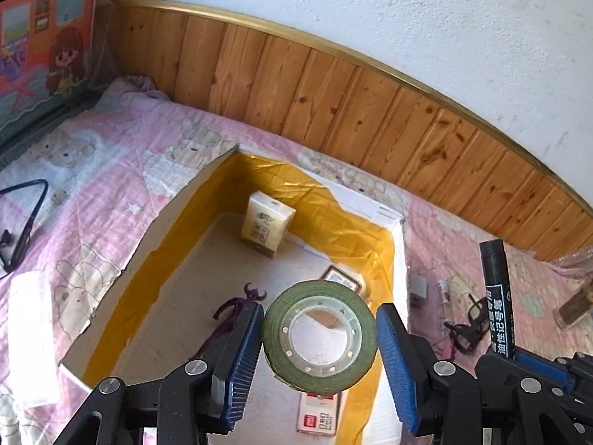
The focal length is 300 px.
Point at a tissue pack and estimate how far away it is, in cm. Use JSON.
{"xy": [267, 223], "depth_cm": 36.0}
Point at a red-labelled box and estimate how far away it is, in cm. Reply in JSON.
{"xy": [318, 414], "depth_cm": 25.9}
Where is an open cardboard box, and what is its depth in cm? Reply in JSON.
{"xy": [161, 221], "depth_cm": 23.6}
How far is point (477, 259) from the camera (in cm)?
58.3
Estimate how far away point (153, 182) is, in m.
0.410
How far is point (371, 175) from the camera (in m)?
0.636
